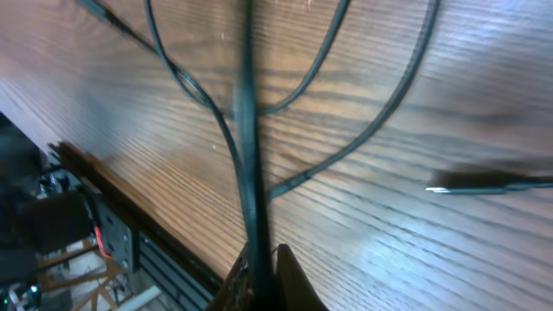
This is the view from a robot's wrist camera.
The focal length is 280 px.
The distance from the camera to the spot at pixel (165, 145) exceeds that to the spot at pixel (368, 270) by 9.9 centimetres.
Given the spot at pixel (210, 48) and the spot at pixel (219, 275), the farther one from the lens is the spot at pixel (219, 275).
As for the spot at pixel (433, 104) and the spot at pixel (15, 36), the farther away is the spot at pixel (15, 36).
